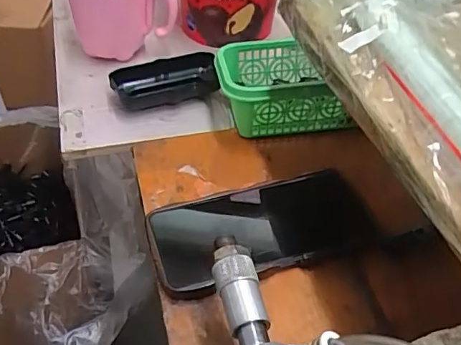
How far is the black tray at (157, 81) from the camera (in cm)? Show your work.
Edge pixels: (112, 91), (216, 72)
Real size ≈ 10.6 cm
Size in the image = √((216 - 112)² + (91 - 72)²) = 106 px
Focal length ≈ 490 px
Depth = focal length · real size / size in the image = 490 · 10.6 / 106 = 49.0 cm
